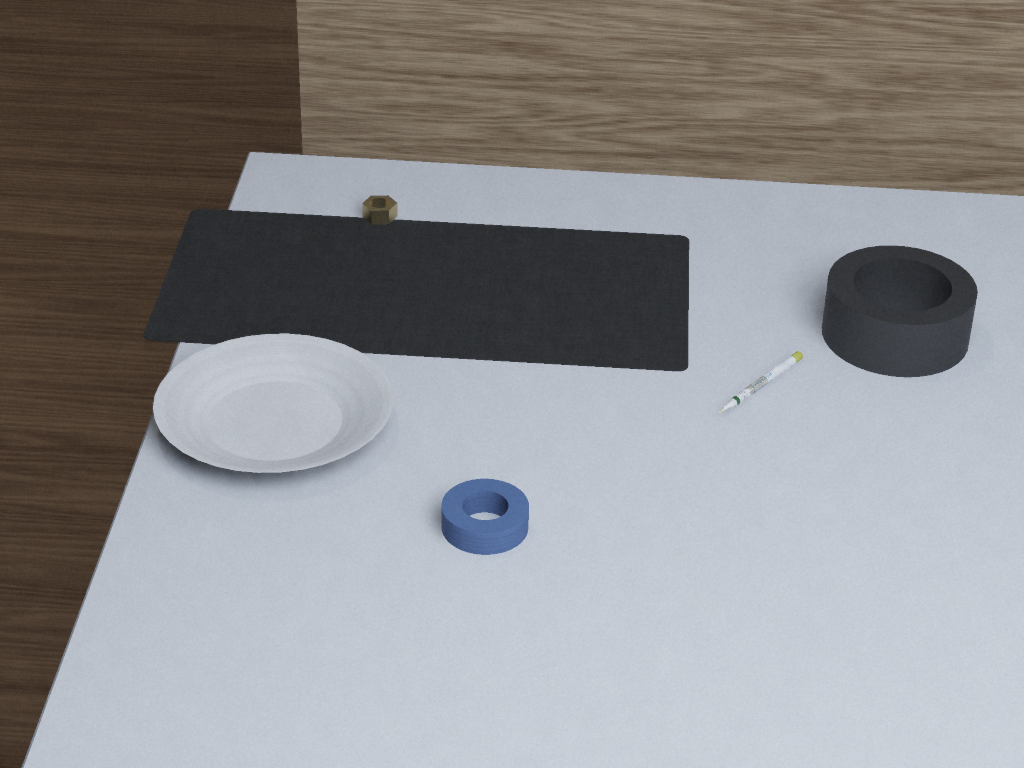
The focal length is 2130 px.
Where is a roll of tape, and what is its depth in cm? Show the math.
Pixel: (899, 331)
Opposite edges: (825, 299), (972, 323)
Apparent size = √((972 - 825)² + (323 - 299)²) = 149 px
True size ≈ 11.3 cm
Depth = focal length · true size / apparent size = 2130 · 11.3 / 149 = 161.5 cm
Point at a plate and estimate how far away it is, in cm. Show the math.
Pixel: (273, 403)
Opposite edges: (154, 403), (392, 403)
Apparent size = 392 - 154 = 238 px
True size ≈ 17.2 cm
Depth = focal length · true size / apparent size = 2130 · 17.2 / 238 = 153.9 cm
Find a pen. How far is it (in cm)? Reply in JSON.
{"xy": [763, 380], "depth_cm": 161.3}
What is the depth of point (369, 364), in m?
1.59
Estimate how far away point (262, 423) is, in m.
1.56
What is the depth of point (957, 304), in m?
1.63
